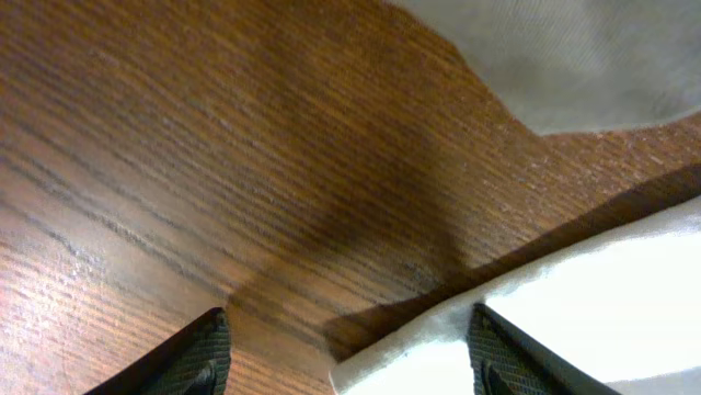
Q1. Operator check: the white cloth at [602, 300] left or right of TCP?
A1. right

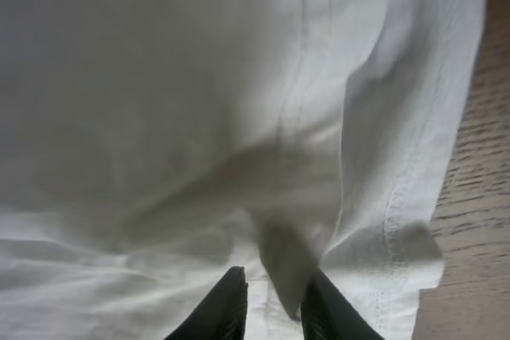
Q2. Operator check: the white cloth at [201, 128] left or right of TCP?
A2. left

